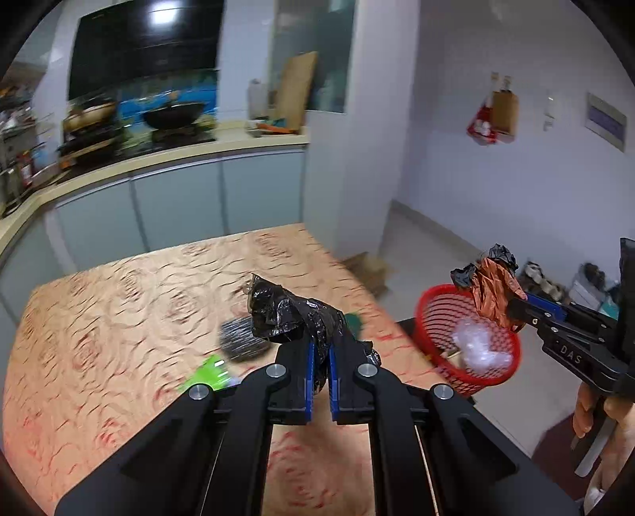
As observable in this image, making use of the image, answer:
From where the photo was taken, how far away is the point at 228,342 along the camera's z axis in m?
0.231

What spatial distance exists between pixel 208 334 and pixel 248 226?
0.852m

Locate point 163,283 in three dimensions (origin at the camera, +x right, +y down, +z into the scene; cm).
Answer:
(-23.9, 3.1, 32.8)

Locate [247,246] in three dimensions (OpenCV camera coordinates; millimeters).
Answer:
(-124, -31, 426)

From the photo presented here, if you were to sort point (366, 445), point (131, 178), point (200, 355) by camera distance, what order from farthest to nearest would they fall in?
point (131, 178) > point (200, 355) > point (366, 445)

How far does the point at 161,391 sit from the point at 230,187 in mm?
865

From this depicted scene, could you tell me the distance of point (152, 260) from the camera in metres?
0.368

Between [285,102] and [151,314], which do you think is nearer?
[151,314]

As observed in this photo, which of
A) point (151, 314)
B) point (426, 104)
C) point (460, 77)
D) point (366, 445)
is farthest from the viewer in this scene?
point (426, 104)

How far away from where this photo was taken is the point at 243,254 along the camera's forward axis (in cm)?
40.8

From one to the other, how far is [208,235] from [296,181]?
45.7cm

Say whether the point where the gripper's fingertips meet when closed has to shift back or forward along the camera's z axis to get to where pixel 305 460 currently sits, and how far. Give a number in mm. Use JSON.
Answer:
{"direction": "forward", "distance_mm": 37}

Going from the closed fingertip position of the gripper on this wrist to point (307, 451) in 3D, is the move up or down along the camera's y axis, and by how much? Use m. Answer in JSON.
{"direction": "down", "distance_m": 0.136}

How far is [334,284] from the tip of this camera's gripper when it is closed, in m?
0.237

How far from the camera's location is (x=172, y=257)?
38.1 centimetres

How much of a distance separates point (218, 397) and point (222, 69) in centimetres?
153.4

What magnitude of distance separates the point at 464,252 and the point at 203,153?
2.009m

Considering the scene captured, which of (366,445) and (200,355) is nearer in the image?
(366,445)

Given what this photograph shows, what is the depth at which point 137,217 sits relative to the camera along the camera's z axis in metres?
0.744

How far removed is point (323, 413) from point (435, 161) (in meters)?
2.199

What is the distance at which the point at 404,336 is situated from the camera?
296 mm

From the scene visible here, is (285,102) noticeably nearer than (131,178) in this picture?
No

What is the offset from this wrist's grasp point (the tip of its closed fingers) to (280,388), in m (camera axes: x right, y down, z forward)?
(-0.012, 0.006, -0.059)

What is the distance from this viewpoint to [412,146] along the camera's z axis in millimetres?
1987

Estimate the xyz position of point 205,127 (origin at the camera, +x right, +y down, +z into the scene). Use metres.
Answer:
(-0.623, -0.762, 1.112)

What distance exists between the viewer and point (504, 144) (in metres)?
1.253

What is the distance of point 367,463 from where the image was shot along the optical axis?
166mm
